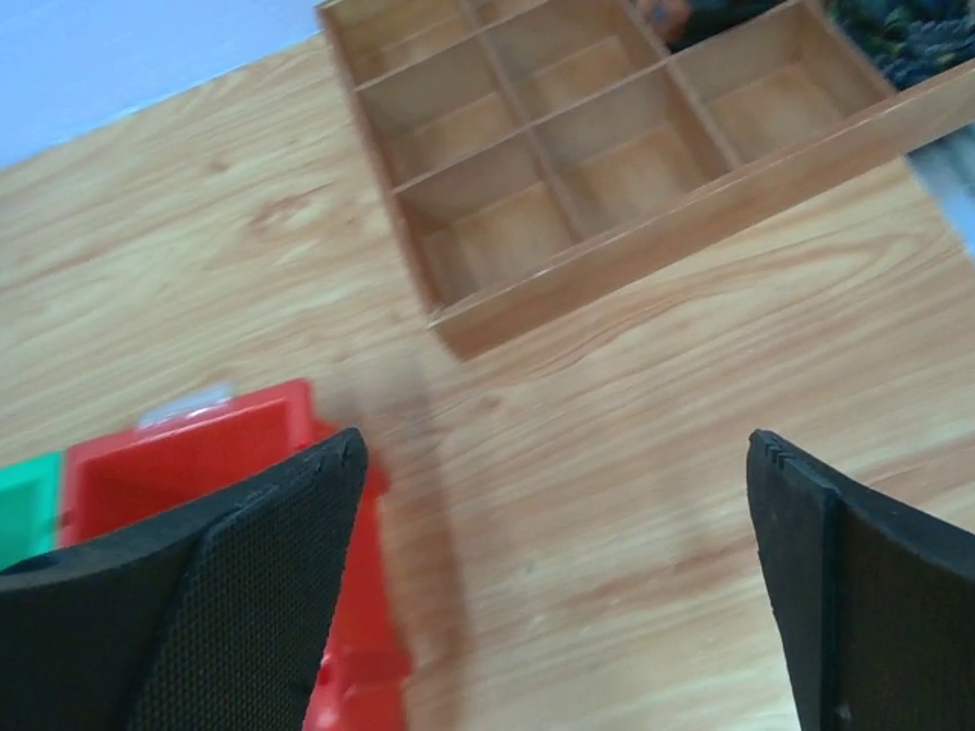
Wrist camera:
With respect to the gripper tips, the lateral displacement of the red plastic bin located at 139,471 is 20.3 centimetres to the left.
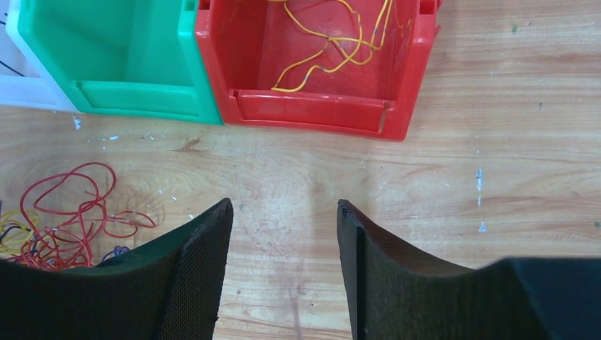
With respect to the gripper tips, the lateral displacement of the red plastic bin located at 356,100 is 4.0 centimetres to the right.
